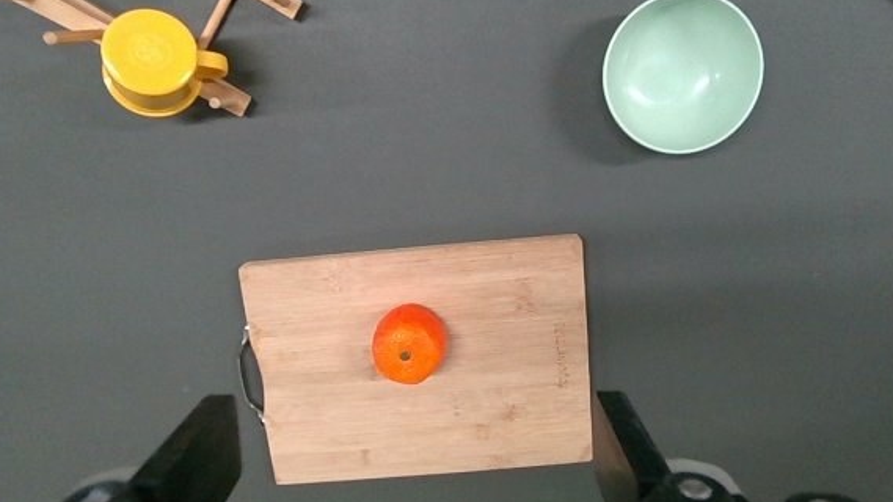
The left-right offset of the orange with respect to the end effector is 3.2 cm left.
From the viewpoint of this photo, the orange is 54.1 cm away.
